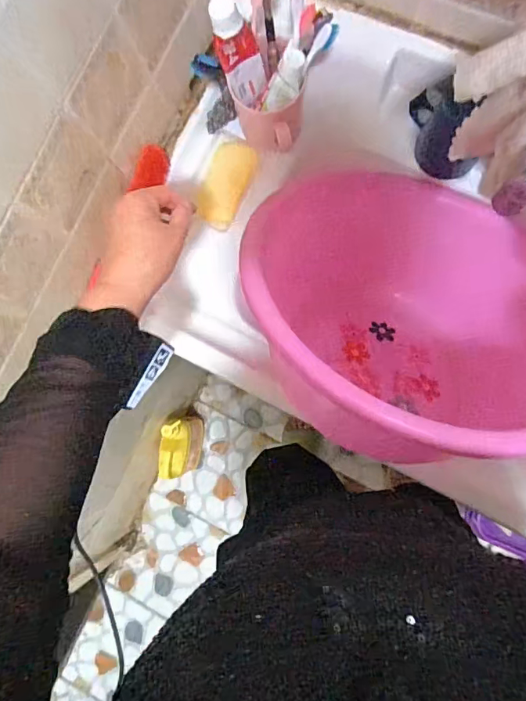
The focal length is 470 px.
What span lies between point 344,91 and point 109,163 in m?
0.305

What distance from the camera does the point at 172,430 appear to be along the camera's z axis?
116.2cm

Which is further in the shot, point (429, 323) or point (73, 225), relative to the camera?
point (429, 323)

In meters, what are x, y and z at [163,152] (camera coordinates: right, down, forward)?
(-0.127, -0.252, 0.603)

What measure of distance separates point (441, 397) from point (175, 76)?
504mm

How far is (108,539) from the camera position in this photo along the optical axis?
1.172 metres

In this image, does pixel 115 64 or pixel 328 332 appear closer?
pixel 115 64

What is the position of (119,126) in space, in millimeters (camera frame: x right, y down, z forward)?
(-159, -248, 525)

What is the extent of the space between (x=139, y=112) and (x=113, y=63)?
0.232ft

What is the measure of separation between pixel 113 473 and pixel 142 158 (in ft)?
2.438

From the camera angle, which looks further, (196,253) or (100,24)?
(196,253)

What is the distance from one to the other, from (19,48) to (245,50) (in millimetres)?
218

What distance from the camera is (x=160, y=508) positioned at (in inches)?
53.97

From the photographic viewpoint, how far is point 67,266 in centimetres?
54.8

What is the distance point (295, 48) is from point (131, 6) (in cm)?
16.6

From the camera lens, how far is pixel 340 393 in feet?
1.229

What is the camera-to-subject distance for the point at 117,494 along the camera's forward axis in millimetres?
1120

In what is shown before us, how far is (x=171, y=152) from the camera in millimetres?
614

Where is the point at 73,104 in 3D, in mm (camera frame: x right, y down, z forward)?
(-180, -234, 450)

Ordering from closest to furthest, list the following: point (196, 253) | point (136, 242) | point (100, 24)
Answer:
point (136, 242)
point (100, 24)
point (196, 253)

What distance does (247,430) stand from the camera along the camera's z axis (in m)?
1.343

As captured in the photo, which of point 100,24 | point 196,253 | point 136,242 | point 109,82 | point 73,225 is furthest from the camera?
point 196,253

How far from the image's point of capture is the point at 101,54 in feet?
1.493
